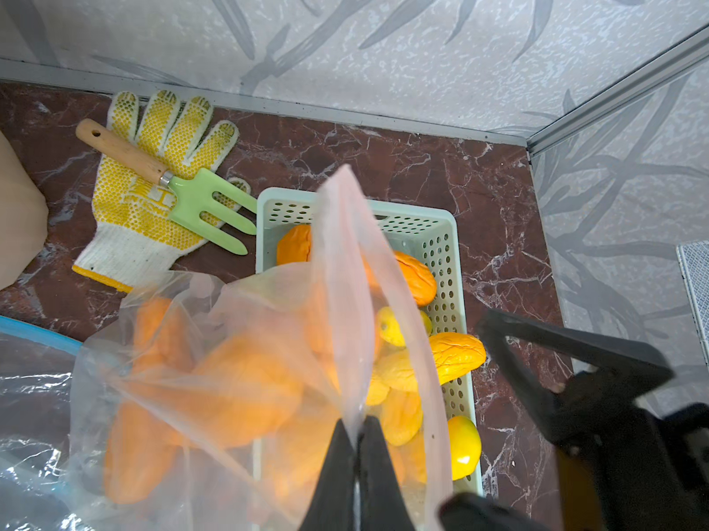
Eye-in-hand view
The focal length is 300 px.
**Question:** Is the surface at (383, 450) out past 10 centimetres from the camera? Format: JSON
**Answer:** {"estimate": false}

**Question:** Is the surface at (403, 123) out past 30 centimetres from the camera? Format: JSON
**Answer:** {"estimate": true}

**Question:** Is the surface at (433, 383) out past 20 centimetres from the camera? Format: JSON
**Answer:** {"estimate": false}

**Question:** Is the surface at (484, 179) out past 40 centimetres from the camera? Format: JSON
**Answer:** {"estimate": true}

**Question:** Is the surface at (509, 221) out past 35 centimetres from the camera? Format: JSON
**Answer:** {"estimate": true}

